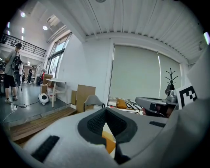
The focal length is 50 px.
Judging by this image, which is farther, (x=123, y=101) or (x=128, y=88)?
(x=128, y=88)

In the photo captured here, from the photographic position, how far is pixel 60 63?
5.920 ft

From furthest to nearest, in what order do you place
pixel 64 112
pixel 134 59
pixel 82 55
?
pixel 82 55 → pixel 134 59 → pixel 64 112

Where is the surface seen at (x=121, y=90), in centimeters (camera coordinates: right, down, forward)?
(49.7, 20.6, 142.0)

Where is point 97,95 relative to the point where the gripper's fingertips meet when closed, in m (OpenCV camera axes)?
(-0.213, 0.282, 1.256)

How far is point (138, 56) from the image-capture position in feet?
4.300

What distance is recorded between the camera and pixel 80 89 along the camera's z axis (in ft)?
4.718

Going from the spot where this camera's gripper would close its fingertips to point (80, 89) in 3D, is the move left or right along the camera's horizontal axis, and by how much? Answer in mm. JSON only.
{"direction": "left", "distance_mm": 762}

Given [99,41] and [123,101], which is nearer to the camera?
[123,101]

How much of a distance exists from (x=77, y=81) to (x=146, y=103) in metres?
1.767

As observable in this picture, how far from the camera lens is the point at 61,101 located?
1.395 meters

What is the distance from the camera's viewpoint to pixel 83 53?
152.1cm

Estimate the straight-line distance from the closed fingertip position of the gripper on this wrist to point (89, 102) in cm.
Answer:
127.7

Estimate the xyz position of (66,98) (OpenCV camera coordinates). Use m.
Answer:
(-1.239, 0.475, 1.357)

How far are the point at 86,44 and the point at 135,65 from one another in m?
1.913

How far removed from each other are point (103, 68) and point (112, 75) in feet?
1.222

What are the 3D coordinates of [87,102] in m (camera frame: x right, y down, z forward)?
(-0.439, 0.481, 1.186)

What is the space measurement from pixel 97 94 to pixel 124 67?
114.5 centimetres

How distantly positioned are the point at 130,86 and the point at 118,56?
1042mm

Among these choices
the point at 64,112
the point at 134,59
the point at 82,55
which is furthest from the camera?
the point at 82,55

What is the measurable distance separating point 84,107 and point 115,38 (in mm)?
2211

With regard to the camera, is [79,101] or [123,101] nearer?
[123,101]

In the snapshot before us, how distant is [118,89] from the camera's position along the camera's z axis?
1439 millimetres

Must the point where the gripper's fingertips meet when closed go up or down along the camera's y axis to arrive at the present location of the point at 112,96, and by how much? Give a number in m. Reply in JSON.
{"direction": "down", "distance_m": 0.329}

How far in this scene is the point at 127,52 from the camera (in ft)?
4.573

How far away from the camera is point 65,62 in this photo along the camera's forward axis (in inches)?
67.66

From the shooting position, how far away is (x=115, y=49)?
1477mm
